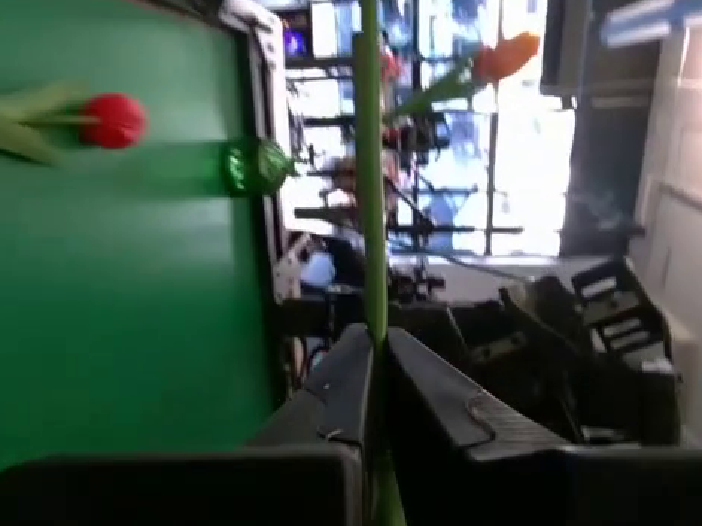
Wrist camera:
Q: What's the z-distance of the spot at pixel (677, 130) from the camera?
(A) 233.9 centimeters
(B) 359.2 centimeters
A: (B) 359.2 centimeters
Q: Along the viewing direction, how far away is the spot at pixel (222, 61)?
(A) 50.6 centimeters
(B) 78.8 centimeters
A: (A) 50.6 centimeters
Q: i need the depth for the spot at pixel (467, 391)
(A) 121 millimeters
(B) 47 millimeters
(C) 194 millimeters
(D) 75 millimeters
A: (D) 75 millimeters
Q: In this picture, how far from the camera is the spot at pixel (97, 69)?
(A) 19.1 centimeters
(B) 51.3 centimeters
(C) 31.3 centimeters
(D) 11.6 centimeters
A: (C) 31.3 centimeters
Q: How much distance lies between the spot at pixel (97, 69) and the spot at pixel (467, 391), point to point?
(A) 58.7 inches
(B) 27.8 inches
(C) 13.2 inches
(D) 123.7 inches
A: (C) 13.2 inches
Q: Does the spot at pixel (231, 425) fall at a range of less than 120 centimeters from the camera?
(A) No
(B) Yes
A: (B) Yes
